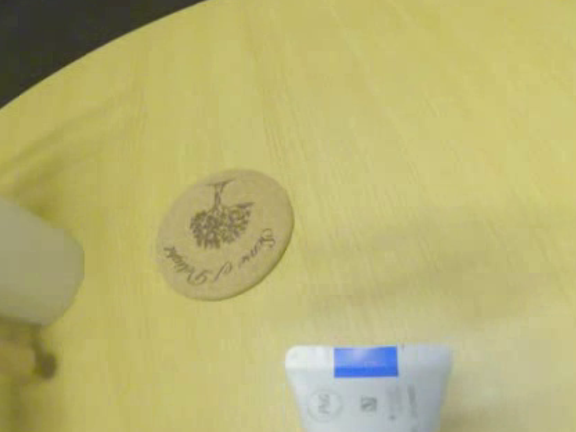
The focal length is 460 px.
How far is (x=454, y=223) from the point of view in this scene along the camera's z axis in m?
0.269

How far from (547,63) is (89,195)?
1.325 feet

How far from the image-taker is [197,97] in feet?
1.383

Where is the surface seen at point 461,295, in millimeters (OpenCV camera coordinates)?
(98, 47, 241)

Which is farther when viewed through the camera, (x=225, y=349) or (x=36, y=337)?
(x=36, y=337)

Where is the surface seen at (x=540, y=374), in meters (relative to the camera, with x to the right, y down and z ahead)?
(0.135, 0.088, 0.202)

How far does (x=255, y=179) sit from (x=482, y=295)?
0.180 m

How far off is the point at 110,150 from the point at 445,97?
29.4 cm

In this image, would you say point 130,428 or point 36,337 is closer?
point 130,428

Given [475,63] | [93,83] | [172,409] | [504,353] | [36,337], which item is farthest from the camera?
[93,83]

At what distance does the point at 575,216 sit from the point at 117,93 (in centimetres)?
47.3

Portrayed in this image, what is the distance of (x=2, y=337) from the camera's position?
0.335 metres

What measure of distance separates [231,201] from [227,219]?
1.7 centimetres

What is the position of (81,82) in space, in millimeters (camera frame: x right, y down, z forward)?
(-276, -229, 553)

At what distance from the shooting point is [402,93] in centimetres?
34.7

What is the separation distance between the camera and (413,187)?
0.959 feet

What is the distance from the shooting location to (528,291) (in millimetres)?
231

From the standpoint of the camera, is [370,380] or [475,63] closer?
[370,380]

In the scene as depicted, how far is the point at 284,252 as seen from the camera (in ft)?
0.947

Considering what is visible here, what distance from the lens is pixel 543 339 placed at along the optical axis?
0.213 m

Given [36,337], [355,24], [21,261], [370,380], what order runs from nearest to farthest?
[370,380] < [21,261] < [36,337] < [355,24]

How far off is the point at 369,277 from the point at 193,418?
0.465 ft

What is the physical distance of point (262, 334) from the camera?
0.853 ft
